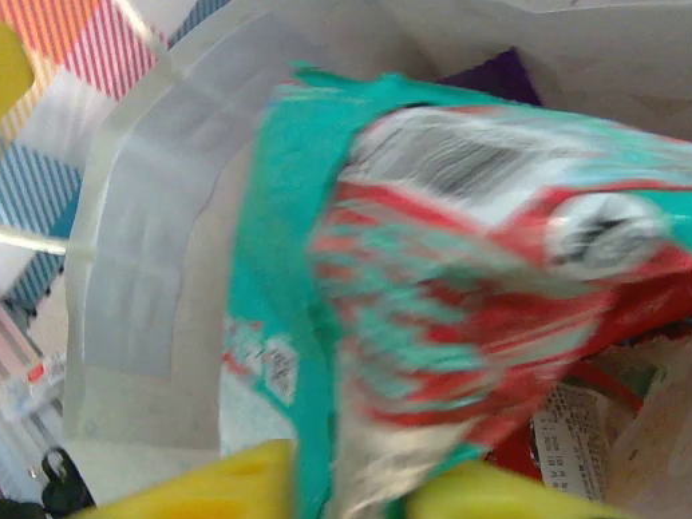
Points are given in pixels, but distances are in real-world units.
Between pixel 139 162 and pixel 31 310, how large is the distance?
0.52 meters

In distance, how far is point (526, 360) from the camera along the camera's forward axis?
71 mm

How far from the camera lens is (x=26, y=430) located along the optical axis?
52.0 cm

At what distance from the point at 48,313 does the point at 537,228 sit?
23.36 inches

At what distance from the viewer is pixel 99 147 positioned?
0.18 metres

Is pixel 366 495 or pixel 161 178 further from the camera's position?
pixel 161 178

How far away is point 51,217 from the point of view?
0.58 meters

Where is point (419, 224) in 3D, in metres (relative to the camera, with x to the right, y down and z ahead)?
(0.010, -0.005, 0.071)

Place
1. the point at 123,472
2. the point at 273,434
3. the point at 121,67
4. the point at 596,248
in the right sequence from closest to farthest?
the point at 596,248
the point at 273,434
the point at 123,472
the point at 121,67

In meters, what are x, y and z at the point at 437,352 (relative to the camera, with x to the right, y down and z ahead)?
(0.012, 0.012, 0.069)

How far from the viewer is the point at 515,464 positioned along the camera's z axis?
207mm

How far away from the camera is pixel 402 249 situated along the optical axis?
0.07 m

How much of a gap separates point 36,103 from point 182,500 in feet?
1.81

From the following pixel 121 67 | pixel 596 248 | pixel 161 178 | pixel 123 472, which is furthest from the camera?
pixel 121 67

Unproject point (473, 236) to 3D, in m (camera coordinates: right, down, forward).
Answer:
(0.016, -0.003, 0.066)

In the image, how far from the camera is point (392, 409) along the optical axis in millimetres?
69

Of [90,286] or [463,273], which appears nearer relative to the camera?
[463,273]

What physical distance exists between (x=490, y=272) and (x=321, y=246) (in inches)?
1.06

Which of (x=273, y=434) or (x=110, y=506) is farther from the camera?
(x=273, y=434)

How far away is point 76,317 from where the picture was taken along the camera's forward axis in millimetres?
163

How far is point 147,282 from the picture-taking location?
0.19 m
